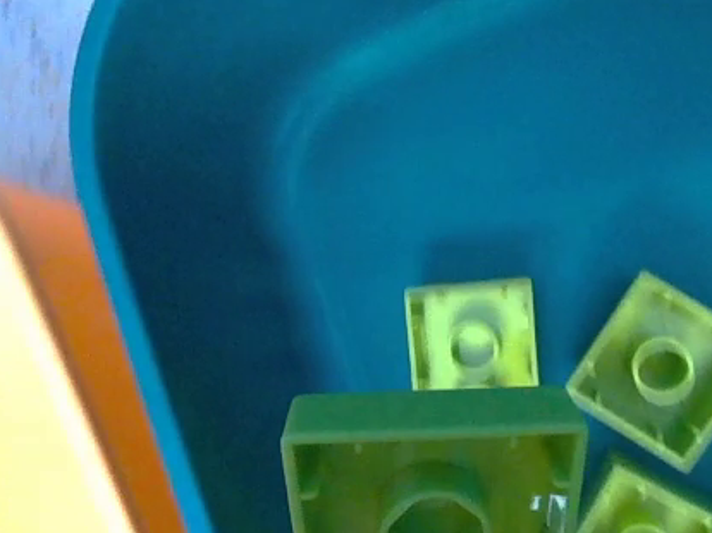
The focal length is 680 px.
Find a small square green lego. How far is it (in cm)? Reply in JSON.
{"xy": [668, 368], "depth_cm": 15.1}
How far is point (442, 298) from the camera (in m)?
0.169
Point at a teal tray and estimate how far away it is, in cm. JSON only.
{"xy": [319, 129], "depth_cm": 18.1}
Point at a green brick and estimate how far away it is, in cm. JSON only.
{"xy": [434, 499], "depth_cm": 7.3}
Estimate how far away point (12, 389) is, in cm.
21.1
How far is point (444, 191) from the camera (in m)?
0.177
